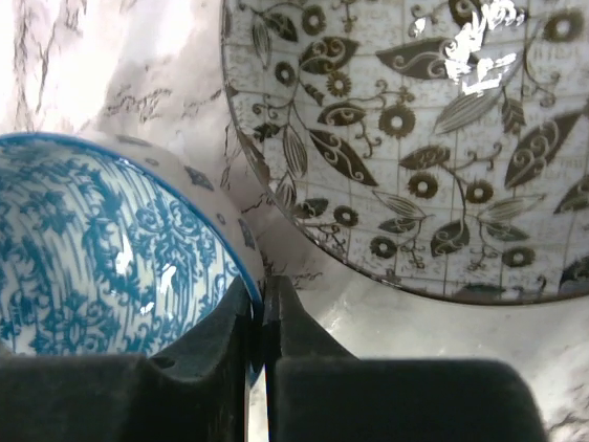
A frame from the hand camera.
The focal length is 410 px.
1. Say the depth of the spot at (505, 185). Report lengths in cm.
11.8
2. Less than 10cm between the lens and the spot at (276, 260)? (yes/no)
no
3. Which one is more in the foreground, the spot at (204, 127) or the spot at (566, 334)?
spot at (566, 334)
